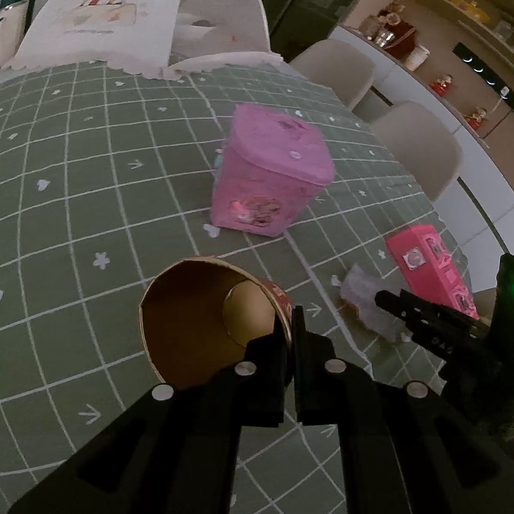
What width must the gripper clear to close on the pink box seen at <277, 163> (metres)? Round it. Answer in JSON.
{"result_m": 0.07}

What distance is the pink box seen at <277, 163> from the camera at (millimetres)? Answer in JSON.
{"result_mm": 160}

